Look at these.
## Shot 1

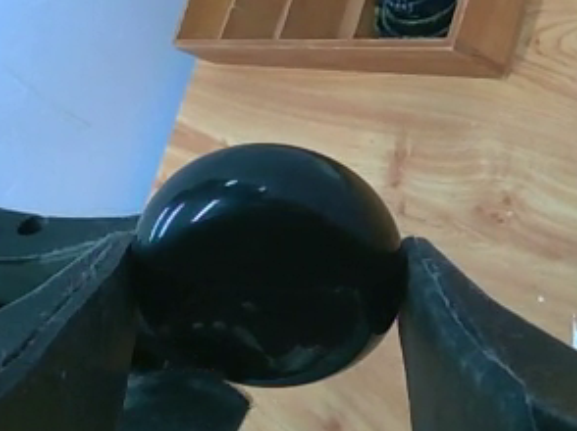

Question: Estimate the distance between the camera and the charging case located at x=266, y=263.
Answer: 13.2 centimeters.

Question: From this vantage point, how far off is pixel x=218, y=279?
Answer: 13.4 centimeters.

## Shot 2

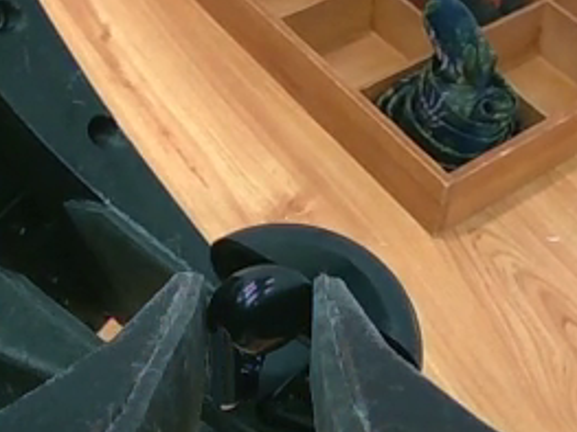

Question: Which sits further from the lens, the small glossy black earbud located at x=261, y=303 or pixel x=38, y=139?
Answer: Pixel x=38, y=139.

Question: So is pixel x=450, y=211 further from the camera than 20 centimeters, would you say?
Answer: Yes.

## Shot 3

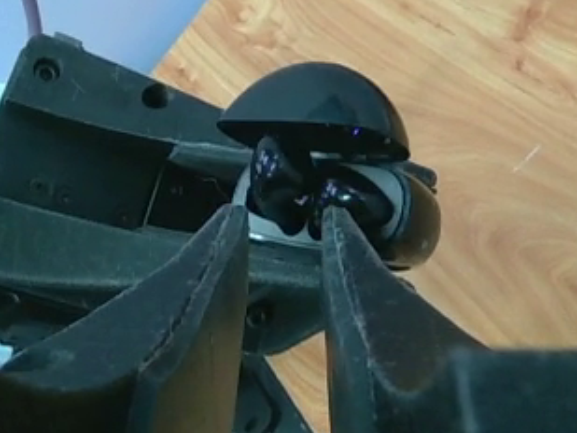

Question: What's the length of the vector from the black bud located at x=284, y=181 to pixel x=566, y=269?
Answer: 28.4 centimeters.

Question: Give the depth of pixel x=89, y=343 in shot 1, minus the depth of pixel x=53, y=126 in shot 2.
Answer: -6.9 centimeters.

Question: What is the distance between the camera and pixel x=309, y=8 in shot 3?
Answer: 59.6 centimeters.

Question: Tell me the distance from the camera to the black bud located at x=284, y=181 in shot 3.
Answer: 15.2 centimeters.

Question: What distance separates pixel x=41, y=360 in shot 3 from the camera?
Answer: 7.7 centimeters.

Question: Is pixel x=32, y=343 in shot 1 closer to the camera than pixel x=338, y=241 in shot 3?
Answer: Yes.

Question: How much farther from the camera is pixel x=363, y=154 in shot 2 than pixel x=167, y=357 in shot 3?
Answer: 45.6 centimeters.

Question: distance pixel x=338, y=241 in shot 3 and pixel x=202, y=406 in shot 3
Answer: 3.6 centimeters.

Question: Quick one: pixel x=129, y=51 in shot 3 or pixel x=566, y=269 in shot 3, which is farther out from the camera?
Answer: Pixel x=129, y=51 in shot 3.

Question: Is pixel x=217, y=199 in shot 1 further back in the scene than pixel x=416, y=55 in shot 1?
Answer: No.

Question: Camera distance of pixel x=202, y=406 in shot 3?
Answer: 10.9 centimeters.

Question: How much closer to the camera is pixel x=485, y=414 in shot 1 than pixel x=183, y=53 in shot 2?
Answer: 52.4 centimeters.

